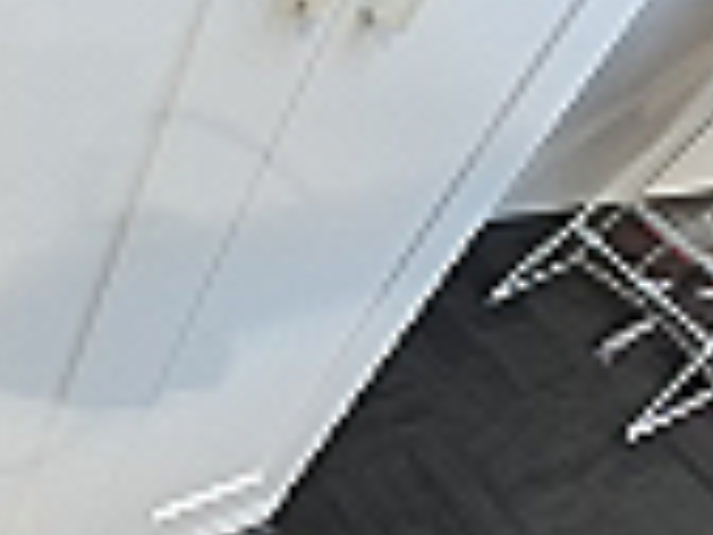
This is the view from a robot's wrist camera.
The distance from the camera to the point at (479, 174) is 84.4 cm.
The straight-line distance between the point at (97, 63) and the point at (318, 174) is 25.4 cm.
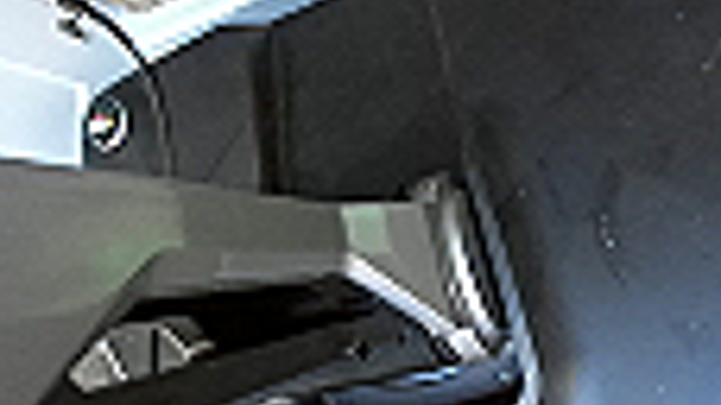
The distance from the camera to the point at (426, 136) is 48.0 cm.
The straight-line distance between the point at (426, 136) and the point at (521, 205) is 11.6 cm.
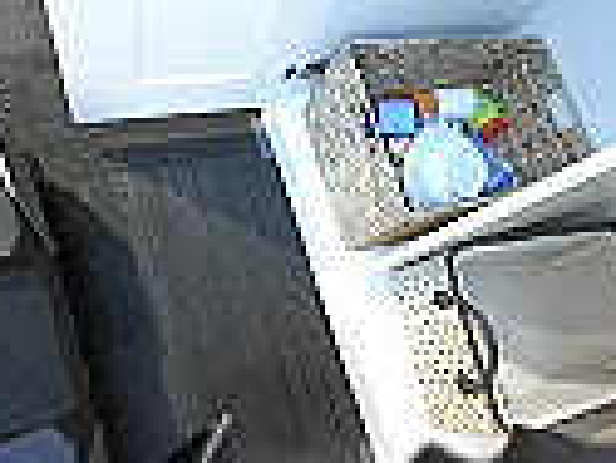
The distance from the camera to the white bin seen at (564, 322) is 84.2 cm.
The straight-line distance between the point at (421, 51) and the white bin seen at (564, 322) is 58.2 cm.
